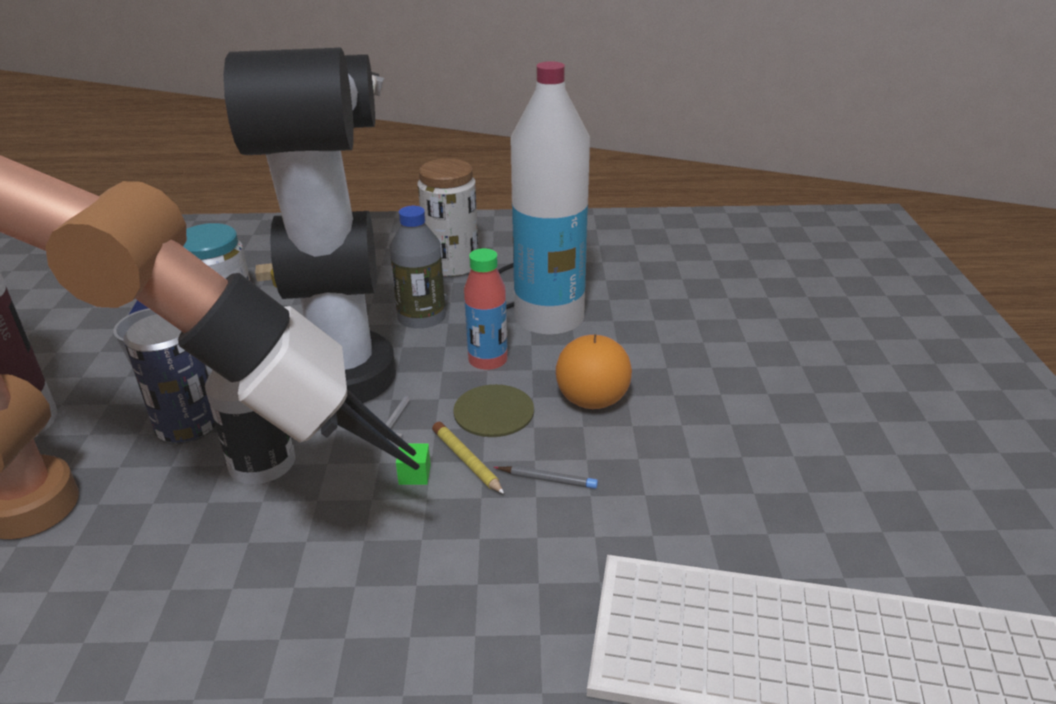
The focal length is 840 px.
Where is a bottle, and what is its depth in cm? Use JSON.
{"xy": [485, 312], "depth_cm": 92.3}
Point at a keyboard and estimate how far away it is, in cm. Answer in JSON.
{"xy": [805, 643], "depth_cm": 64.2}
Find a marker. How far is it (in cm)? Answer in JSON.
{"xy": [467, 457], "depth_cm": 82.5}
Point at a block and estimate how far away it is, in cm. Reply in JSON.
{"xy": [263, 272], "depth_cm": 113.9}
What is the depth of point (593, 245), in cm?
122.3
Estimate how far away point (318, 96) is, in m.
0.691
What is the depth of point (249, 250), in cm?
122.0
